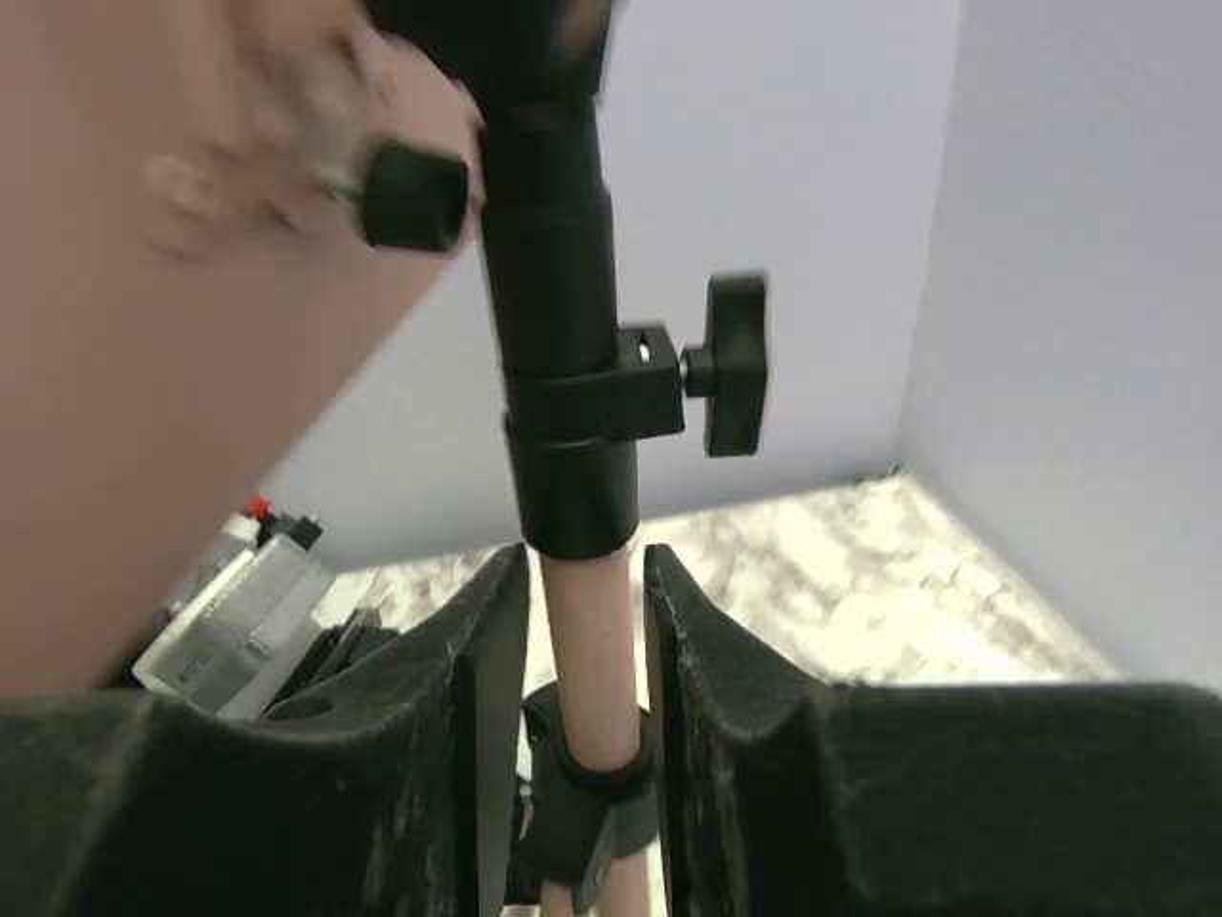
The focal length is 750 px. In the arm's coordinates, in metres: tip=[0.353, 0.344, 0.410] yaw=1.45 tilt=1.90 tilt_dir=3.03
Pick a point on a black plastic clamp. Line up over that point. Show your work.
Black plastic clamp: at (592, 820)
Going straight down, the gripper lands at: (599, 813)
Error right in the picture: about -0.002 m
Error up in the picture: about -0.001 m
Picture right, in the arm's axes = (cos(yaw), sin(yaw)) = (cos(1.45), sin(1.45)) = (0.121, 0.993)
Picture up, in the arm's axes = (-sin(yaw), cos(yaw)) = (-0.993, 0.121)
Move = error right * picture right + error up * picture up = -0.002 * (0.121, 0.993) + (-0.001) * (-0.993, 0.121) = (0.001, -0.002) m
Target = tip + move = (0.353, 0.344) + (0.001, -0.002) = (0.354, 0.342) m
Distance to move = sqrt(0.001^2 + (-0.002)^2) = 0.002 m
Lined up before the move (within 0.02 m)? 0.002 < 0.02, so yes
